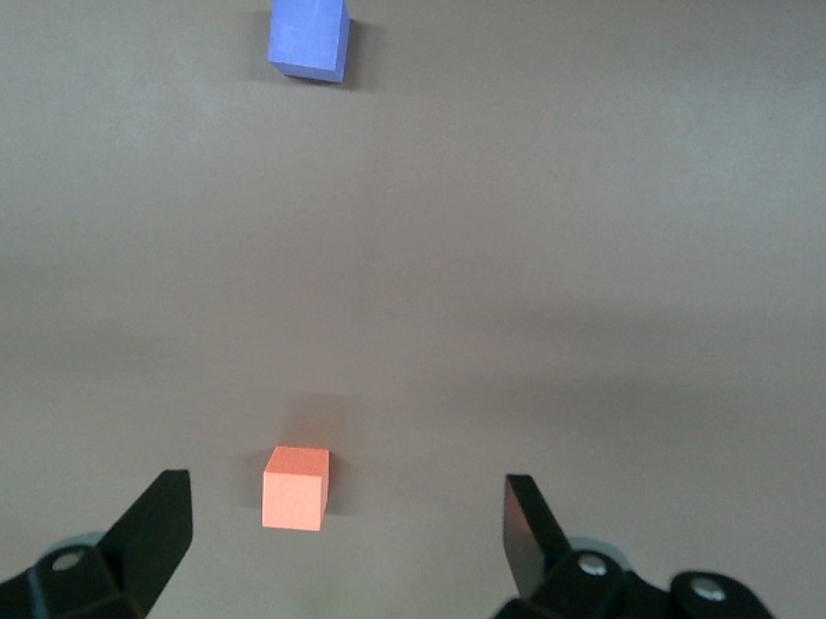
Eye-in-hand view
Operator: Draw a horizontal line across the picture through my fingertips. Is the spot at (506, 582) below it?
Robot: yes
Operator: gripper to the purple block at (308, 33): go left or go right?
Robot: left
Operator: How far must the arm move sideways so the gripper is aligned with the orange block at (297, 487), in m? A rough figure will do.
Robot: 0.08 metres left
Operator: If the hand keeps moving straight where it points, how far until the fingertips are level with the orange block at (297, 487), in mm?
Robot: ~362 millimetres
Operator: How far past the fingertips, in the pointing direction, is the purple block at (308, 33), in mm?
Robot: ~321 millimetres
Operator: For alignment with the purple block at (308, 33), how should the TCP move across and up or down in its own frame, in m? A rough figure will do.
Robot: 0.05 metres left, 0.24 metres up
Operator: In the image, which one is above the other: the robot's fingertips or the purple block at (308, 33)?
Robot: the purple block at (308, 33)
